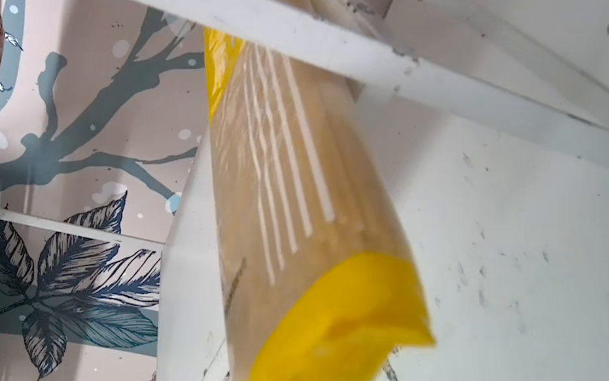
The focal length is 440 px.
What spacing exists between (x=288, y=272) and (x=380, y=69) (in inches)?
2.71

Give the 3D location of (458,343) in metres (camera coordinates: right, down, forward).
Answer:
(0.094, 0.092, 0.303)

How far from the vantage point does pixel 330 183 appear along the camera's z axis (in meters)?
0.10

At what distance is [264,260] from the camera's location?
4.45 inches

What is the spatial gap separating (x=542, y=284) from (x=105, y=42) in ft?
1.39

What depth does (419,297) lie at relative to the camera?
0.09 m

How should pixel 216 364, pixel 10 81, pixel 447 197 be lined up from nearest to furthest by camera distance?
pixel 216 364 → pixel 447 197 → pixel 10 81

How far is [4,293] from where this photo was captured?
1.735 feet

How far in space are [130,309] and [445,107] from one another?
560 millimetres

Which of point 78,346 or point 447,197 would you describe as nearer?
point 447,197

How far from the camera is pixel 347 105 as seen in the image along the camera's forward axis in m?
0.13

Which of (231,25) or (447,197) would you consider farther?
(447,197)

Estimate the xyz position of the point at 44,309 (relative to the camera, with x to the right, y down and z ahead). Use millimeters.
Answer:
(-366, 158, 556)

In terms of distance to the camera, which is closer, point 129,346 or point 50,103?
point 50,103

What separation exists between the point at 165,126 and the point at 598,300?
0.41m

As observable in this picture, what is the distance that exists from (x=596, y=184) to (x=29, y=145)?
1.653ft

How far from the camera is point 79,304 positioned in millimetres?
568

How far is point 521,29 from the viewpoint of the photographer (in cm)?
32.0

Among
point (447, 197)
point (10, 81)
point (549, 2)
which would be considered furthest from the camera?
point (10, 81)

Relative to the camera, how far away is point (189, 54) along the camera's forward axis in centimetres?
46.9

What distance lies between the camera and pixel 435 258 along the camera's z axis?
33.7 centimetres

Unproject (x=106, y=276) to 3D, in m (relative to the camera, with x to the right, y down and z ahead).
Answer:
(-0.272, 0.111, 0.562)

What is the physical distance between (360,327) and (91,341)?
25.15 inches
